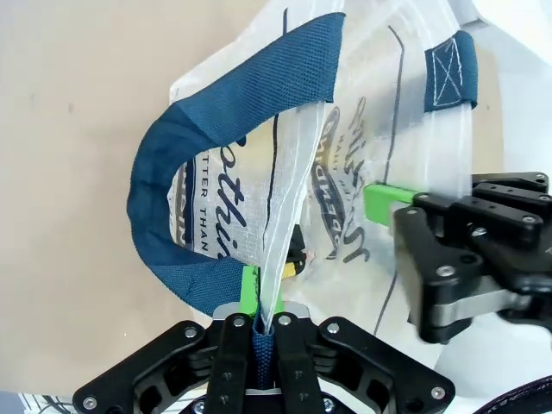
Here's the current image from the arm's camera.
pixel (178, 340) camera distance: 9.9 cm
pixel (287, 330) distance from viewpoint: 10.5 cm
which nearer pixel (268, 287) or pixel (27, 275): pixel (268, 287)
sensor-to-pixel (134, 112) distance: 33.4 cm
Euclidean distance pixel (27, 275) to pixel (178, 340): 35.7 cm
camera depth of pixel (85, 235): 33.2 cm
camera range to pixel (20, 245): 30.0 cm
